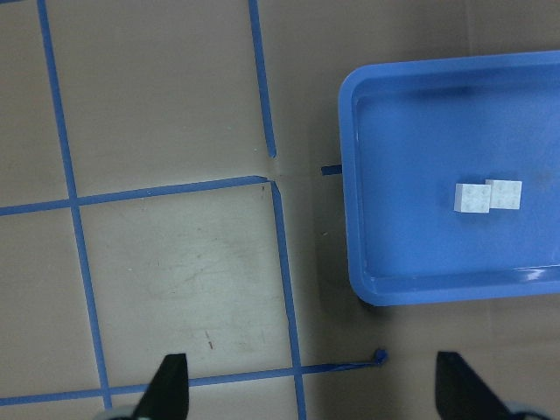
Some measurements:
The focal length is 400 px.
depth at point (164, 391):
11.8cm
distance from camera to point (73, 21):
46.1cm
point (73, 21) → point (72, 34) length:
1.5cm
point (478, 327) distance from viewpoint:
49.0cm
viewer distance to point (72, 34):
46.3cm
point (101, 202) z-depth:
48.1cm
